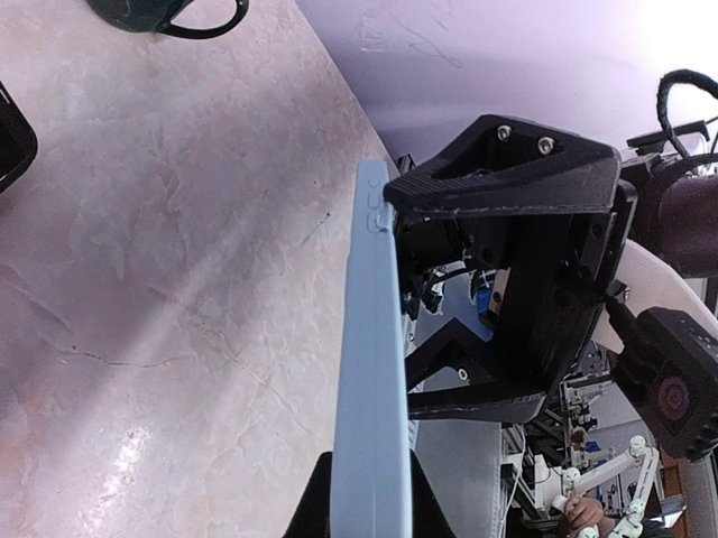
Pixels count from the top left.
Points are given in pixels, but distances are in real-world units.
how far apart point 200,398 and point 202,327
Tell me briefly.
About 4.1 centimetres apart.
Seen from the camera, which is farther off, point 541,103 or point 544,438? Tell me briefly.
Point 544,438 is farther.
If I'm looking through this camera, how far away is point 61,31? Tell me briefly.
Close to 15.7 centimetres.
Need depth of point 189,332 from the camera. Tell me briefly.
Maybe 20.8 centimetres.
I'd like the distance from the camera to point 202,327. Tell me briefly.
Roughly 21.8 centimetres from the viewpoint.
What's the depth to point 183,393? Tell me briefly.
19.3 centimetres.
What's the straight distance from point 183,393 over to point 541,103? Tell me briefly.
Around 63.2 centimetres.
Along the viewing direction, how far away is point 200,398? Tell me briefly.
Close to 20.2 centimetres.
